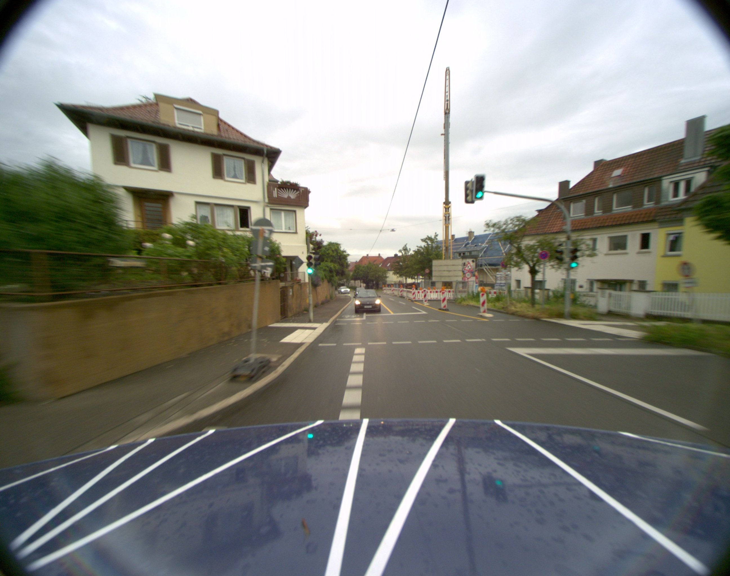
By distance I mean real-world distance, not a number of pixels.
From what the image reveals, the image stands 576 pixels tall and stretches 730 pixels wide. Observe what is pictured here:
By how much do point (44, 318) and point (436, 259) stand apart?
1348 inches

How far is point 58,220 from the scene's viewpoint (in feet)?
12.1

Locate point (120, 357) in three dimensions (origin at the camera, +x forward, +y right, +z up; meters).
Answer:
(4.17, -4.00, -1.08)

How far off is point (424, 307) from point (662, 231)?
15146mm

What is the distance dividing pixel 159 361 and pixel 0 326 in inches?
83.2

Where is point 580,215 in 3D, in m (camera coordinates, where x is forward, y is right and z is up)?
(21.83, 18.22, 6.44)

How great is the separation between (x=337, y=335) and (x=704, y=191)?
18.1 metres

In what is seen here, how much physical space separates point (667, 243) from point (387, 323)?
18066 millimetres

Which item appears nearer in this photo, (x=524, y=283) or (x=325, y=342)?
(x=325, y=342)

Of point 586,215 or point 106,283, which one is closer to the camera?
point 106,283

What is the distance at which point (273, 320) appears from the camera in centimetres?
1077

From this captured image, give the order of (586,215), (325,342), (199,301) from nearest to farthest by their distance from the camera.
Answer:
1. (199,301)
2. (325,342)
3. (586,215)

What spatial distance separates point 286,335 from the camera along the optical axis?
8.97 m

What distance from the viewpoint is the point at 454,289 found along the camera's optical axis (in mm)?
27982

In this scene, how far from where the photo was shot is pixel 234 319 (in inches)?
303

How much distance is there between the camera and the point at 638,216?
54.3 feet

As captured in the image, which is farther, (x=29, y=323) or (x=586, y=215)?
(x=586, y=215)

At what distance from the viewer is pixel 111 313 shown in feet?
13.2

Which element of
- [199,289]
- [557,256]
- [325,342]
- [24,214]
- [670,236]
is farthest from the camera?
[670,236]

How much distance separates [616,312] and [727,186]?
340 inches

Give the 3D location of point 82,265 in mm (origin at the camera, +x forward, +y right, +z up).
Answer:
(3820, -4237, 370)

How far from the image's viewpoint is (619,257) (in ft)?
56.8

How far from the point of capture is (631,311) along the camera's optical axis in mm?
11767
